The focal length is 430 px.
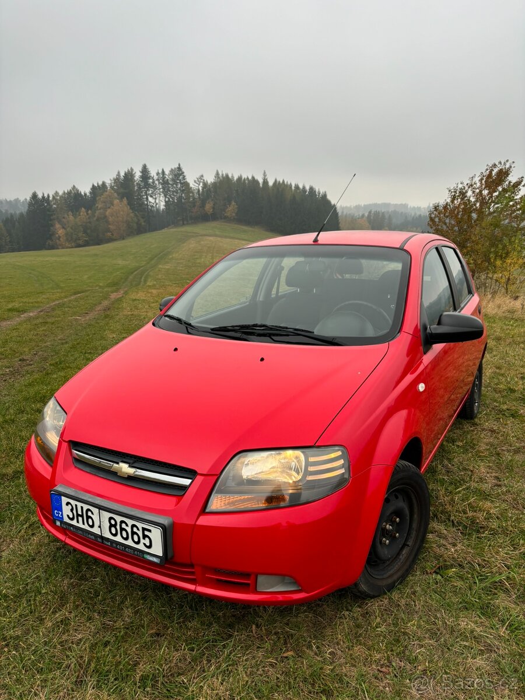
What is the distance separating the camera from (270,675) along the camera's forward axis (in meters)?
1.64

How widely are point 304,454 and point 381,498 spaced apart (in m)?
0.40

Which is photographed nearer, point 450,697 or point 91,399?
point 450,697

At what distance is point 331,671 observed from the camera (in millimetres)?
1651

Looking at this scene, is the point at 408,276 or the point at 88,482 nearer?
the point at 88,482

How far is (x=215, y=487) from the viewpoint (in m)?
1.56

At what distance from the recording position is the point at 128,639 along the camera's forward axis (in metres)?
1.79

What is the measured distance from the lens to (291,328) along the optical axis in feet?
8.02

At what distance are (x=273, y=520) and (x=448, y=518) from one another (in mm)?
1561

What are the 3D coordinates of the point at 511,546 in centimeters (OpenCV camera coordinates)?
(134, 106, 232)

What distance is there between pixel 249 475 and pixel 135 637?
2.98 ft

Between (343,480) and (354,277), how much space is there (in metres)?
1.46

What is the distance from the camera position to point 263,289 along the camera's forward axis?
314cm

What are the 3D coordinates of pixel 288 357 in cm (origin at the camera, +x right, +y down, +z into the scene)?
(13, 4, 212)

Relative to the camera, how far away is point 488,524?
2.50m

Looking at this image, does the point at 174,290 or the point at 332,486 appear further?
the point at 174,290

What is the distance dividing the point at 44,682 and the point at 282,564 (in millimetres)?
1019

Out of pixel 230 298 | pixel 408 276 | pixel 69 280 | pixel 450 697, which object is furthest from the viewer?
pixel 69 280

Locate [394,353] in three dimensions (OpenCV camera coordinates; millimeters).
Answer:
(632, 15, 2076)

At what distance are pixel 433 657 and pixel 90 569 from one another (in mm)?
1617

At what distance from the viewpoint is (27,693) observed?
5.16ft

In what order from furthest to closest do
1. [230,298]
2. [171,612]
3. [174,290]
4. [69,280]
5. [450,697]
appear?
[69,280] → [174,290] → [230,298] → [171,612] → [450,697]

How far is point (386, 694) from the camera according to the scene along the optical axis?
5.13 ft
